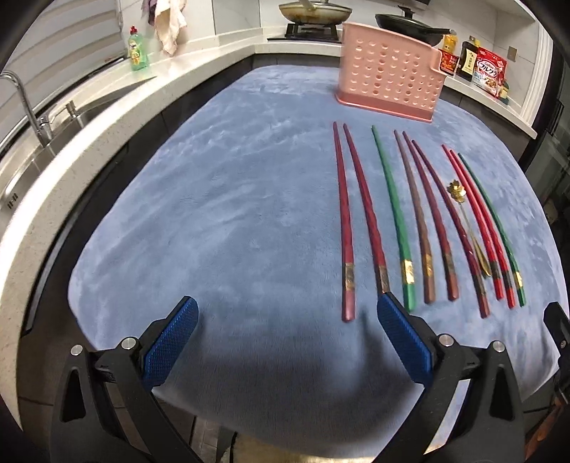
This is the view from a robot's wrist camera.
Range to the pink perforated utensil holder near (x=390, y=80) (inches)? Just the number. 10.1
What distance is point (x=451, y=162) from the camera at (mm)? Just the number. 231
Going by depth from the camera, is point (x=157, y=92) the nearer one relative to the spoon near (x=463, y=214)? no
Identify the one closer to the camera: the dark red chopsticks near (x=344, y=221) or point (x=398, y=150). dark red chopsticks near (x=344, y=221)
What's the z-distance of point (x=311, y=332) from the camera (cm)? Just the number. 12.5
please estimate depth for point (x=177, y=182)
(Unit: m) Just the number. 0.201
